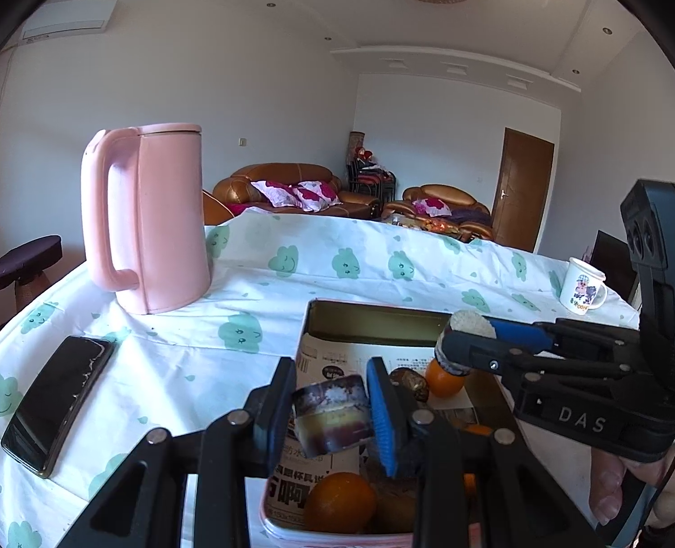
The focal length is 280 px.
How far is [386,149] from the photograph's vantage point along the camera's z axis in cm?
438.0

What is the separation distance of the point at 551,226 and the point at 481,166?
57.07 inches

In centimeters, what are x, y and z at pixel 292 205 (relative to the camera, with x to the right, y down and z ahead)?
(-41.8, -64.2, 248.8)

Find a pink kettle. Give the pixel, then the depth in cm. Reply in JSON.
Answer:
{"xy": [147, 218], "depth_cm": 23.5}

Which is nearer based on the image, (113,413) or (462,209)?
(113,413)

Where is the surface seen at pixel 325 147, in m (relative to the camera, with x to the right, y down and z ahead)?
(-0.170, -1.971, 3.955)

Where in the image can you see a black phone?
[57,404]

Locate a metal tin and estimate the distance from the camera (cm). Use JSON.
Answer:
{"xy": [375, 319], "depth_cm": 26.1}

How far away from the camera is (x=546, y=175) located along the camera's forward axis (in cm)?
325.6

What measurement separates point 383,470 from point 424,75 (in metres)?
5.157

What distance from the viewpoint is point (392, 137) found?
425.9 centimetres

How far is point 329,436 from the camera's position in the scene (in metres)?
0.090

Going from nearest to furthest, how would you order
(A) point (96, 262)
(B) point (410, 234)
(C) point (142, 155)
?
(A) point (96, 262) → (C) point (142, 155) → (B) point (410, 234)

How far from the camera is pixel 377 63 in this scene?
137.43 inches

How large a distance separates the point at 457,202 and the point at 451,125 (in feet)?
4.571

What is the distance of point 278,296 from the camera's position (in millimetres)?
316

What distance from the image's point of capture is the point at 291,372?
0.107m

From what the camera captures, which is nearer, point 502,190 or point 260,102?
point 260,102

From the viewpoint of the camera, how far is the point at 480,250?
480 mm

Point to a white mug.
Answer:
[582, 285]

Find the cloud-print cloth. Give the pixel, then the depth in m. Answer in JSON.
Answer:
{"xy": [293, 267], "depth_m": 0.413}

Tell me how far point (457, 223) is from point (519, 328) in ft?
11.761
